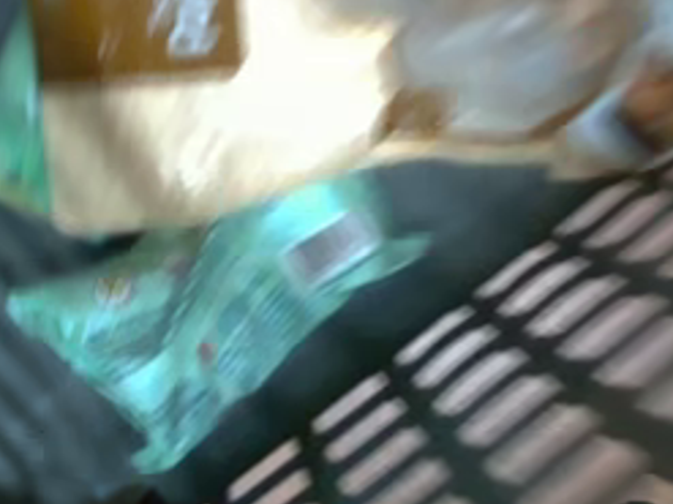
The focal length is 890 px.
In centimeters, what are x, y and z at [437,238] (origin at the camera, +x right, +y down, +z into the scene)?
(3.7, -0.5, 32.4)

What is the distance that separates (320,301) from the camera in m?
0.302

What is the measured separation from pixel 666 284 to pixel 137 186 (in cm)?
16.0

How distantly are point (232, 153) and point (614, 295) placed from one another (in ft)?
0.396

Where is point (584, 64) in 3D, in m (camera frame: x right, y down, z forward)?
(0.084, -0.064, 0.294)

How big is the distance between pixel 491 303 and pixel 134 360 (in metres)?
0.117

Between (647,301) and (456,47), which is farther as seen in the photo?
(456,47)

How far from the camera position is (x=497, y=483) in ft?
0.699

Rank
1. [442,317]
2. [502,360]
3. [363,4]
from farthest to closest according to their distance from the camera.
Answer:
[442,317], [363,4], [502,360]

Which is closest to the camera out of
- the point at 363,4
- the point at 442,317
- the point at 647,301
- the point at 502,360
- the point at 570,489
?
the point at 570,489

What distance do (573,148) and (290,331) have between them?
11.5 centimetres

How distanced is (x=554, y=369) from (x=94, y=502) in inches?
6.99

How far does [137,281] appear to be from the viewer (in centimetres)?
28.8

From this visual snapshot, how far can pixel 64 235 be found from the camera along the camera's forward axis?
1.025 feet

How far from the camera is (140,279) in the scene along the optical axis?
288mm

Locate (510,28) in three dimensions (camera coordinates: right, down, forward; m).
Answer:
(0.058, -0.074, 0.288)

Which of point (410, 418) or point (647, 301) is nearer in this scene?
point (647, 301)

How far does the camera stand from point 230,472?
313 mm

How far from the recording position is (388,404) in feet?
0.929

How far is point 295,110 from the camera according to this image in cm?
26.8

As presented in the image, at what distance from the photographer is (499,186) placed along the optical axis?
324 mm

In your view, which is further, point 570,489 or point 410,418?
point 410,418
